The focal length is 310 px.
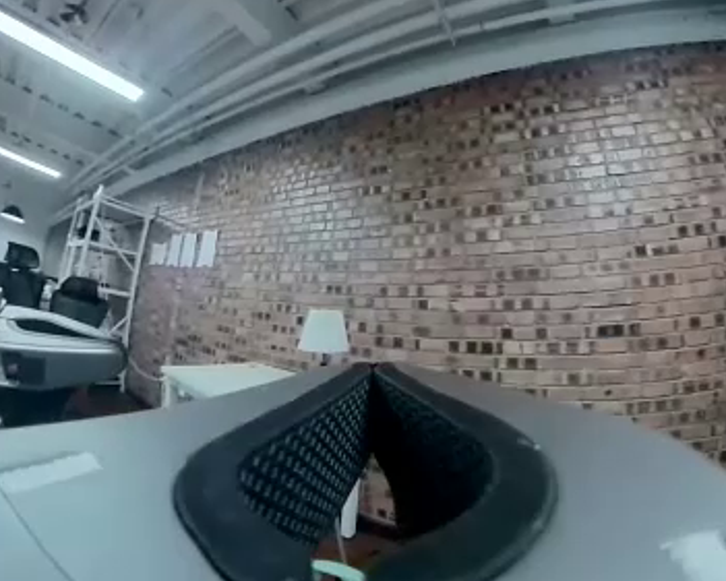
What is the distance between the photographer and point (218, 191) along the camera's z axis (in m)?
2.379

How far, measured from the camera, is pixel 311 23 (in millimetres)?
1629

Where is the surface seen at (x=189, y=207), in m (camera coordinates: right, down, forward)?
(-1.599, -0.696, 2.586)

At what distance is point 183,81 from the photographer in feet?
7.216

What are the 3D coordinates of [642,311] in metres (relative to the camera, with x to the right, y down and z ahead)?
(1.074, 0.136, 0.990)

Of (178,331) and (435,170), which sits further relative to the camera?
(178,331)

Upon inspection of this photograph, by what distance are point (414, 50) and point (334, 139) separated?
791 millimetres

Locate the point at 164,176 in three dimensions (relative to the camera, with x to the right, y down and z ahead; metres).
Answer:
(-2.237, -1.168, 2.996)

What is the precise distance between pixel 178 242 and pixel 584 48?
3300mm

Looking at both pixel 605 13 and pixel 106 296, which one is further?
pixel 106 296

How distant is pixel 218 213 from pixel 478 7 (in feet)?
7.467

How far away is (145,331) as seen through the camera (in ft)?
8.888

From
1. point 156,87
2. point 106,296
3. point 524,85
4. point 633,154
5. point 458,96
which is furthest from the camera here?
point 106,296

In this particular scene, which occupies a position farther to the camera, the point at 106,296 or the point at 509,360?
the point at 106,296

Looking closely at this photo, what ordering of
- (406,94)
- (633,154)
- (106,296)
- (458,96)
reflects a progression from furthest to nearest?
(106,296) → (406,94) → (458,96) → (633,154)

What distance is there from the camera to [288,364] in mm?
1800

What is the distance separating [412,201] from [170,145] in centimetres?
299.6

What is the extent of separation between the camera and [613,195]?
41.45 inches

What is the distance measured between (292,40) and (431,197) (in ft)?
3.937

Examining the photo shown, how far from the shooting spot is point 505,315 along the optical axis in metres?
1.262

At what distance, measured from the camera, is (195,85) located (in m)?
2.272

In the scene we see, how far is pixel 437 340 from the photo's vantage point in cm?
140.0

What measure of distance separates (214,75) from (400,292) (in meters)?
2.423
